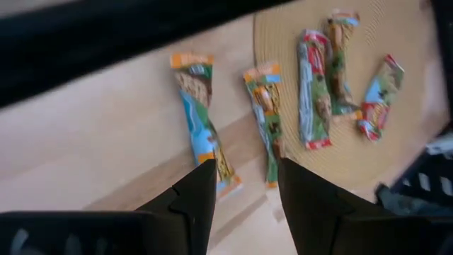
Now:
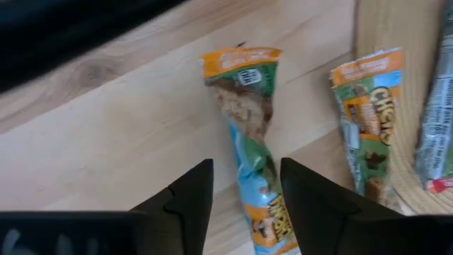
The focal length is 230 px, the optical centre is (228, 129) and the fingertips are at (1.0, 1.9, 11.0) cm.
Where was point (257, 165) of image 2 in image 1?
[205, 123]
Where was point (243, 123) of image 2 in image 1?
[195, 93]
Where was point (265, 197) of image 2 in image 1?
[210, 144]
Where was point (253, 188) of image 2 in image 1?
[202, 139]
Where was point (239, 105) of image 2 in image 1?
[193, 83]
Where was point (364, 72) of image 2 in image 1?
[260, 74]
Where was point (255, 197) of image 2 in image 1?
[204, 146]
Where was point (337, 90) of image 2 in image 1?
[248, 84]
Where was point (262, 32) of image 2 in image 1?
[202, 47]
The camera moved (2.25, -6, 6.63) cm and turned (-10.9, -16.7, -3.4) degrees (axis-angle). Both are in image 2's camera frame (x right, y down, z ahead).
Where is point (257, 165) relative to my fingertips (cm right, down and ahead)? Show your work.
Same point in image 1: (205, 123)
Lens distortion: small
Corrected for the turn = (205, 123) rotated by (10.9, 16.7, 3.4) degrees = (275, 78)
Shift in y = 78 − 165 = -87 px
Pixels from centre = 78 − 129 = -51 px
Depth = (focal length × move down − pixels from centre × move ahead) ÷ shift = (230 × (-6) − (-51) × 6.63) ÷ (-87) = (-1380 − (-338.13)) ÷ (-87) = -1041.87 ÷ (-87) = 12.0 cm
Right of the camera = (x − centre x) × depth ÷ focal length = (257 − 228) × 12.0 ÷ 230 = 1.5 cm
Down from the camera = (y − centre y) × depth ÷ focal length = (165 − 129) × 12.0 ÷ 230 = 1.9 cm
Offset = (right, down, depth) − fingertips = (1.5, 1.9, 12.0) − (1.0, 1.9, 11.0) = (0.5, 0.0, 1.0) cm
Would closing now pinch that exact spot? maybe
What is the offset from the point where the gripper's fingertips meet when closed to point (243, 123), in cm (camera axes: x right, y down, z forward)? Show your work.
Same point in image 1: (195, 93)
Lens distortion: small
Corrected for the turn = (195, 93) rotated by (10.9, 16.7, 3.4) degrees = (266, 46)
Shift in y = 46 − 123 = -77 px
Pixels from centre = 46 − 129 = -83 px
Depth = (focal length × move down − pixels from centre × move ahead) ÷ shift = (230 × (-6) − (-83) × 6.63) ÷ (-77) = (-1380 − (-550.29)) ÷ (-77) = -829.71 ÷ (-77) = 10.8 cm
Right of the camera = (x − centre x) × depth ÷ focal length = (243 − 228) × 10.8 ÷ 230 = 0.7 cm
Down from the camera = (y − centre y) × depth ÷ focal length = (123 − 129) × 10.8 ÷ 230 = -0.3 cm
Offset = (right, down, depth) − fingertips = (0.7, -0.3, 10.8) − (1.0, 1.9, 11.0) = (-0.3, -2.2, -0.2) cm
Would closing now pinch that exact spot? no
